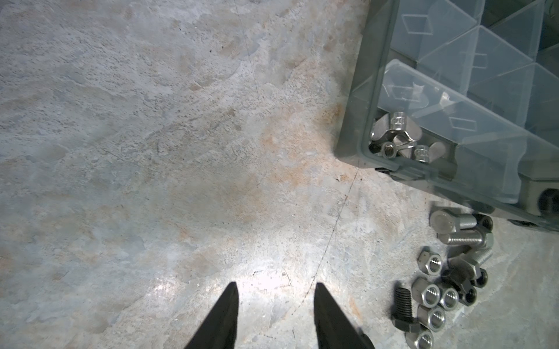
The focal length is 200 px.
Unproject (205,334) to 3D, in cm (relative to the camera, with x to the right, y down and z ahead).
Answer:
(-2.2, 4.7, 6.3)

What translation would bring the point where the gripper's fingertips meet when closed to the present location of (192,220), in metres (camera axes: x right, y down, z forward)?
(-0.068, -0.018, 0.067)

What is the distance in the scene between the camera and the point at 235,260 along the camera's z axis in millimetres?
169

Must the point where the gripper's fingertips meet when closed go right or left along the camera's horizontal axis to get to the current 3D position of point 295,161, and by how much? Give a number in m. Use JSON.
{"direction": "right", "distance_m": 0.019}

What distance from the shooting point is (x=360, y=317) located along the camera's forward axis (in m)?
0.20

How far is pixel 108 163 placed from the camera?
0.15 metres

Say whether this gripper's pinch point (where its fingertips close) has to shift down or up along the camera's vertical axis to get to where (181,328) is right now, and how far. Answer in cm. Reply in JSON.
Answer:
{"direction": "down", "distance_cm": 6.2}

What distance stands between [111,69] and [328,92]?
0.598 feet

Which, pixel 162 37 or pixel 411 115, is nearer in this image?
pixel 162 37

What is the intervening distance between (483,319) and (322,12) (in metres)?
0.38

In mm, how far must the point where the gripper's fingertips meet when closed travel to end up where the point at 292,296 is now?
102

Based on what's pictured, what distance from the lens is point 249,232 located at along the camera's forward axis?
0.17 meters

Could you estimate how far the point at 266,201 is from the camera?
176 millimetres

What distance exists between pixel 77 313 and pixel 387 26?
12.14 inches

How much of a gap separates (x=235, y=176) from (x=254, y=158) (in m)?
0.02

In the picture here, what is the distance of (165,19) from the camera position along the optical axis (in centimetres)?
15.9

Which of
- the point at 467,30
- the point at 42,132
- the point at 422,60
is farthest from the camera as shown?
the point at 422,60

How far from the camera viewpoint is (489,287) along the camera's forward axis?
24.3 centimetres

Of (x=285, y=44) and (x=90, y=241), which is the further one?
(x=285, y=44)

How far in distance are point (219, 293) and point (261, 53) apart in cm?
19.9

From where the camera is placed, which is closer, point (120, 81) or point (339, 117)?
point (120, 81)

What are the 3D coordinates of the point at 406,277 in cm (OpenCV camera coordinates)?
(14.2, 10.1, 21.3)

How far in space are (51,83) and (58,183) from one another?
6.7 cm

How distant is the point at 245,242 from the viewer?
171mm

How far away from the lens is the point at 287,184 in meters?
0.18

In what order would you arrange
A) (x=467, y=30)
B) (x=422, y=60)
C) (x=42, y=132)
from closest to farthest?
(x=42, y=132) < (x=467, y=30) < (x=422, y=60)

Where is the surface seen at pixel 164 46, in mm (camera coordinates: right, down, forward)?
(-90, -99, 158)
